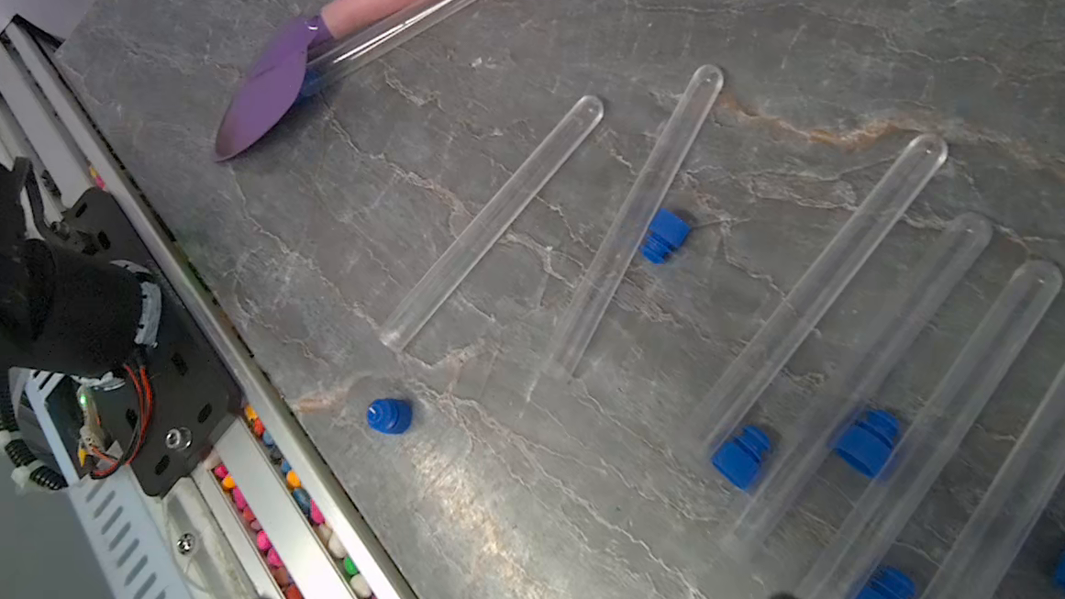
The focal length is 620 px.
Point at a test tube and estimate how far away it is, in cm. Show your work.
Location: (455, 263)
Edge pixels: (385, 344), (598, 98)
Size in the image = √((598 − 385)² + (344 − 98)²) = 325 px
Actual size ≈ 15.3 cm
Depth = focal length × actual size ÷ size in the image = 620 × 15.3 ÷ 325 = 29.2 cm
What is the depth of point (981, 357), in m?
0.22
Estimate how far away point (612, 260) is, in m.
0.28
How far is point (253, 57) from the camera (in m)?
0.40
